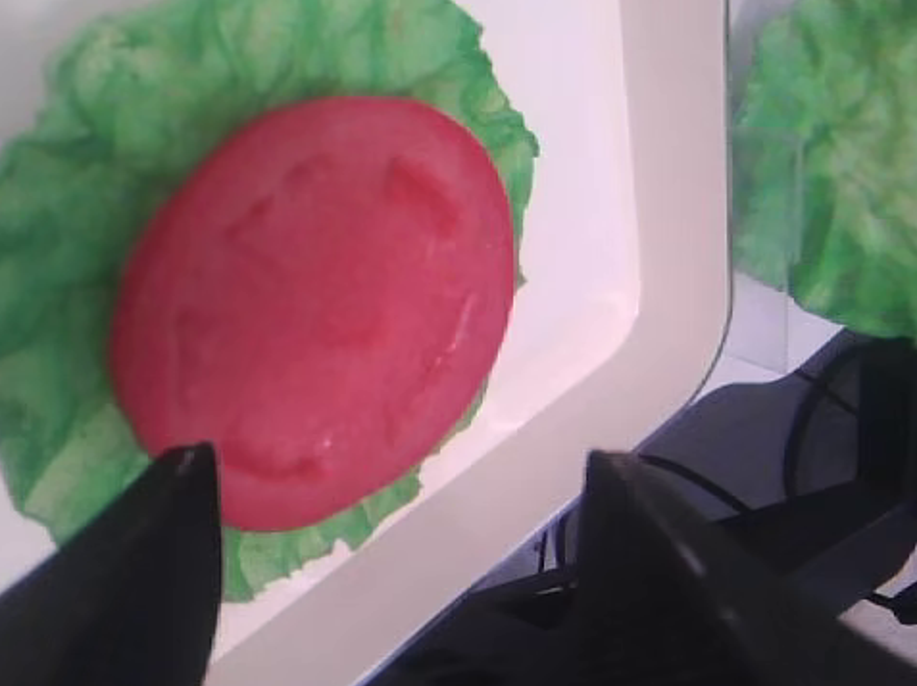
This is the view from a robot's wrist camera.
Prompt: On which side, left or right, of the fingers is the tomato slice?
Response: The tomato slice? left.

Prompt: I need the approach-axis distance from the fingertips to the tomato slice. A rough figure will do.
Response: Around 2 in to go.

